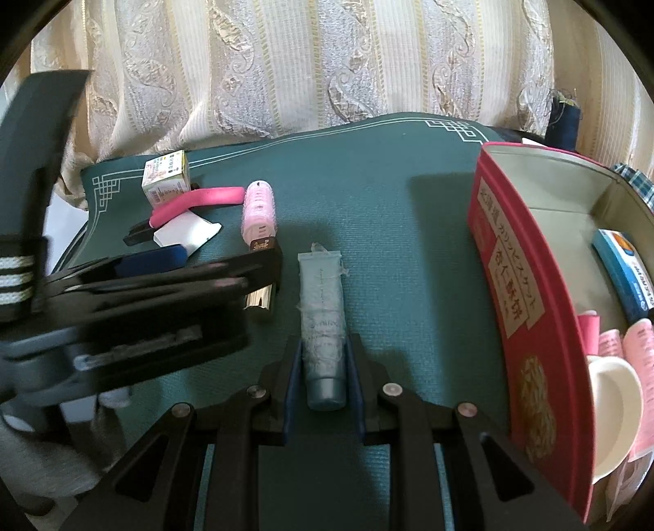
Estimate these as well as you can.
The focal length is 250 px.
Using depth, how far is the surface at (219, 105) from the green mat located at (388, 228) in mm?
308
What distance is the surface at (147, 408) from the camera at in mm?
122
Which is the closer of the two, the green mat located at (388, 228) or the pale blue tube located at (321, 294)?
pale blue tube
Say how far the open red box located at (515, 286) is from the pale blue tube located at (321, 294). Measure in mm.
101
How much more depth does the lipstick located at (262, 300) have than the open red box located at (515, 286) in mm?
49
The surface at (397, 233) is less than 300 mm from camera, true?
Yep
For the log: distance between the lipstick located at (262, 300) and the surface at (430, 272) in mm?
103
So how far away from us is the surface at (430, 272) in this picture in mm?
146
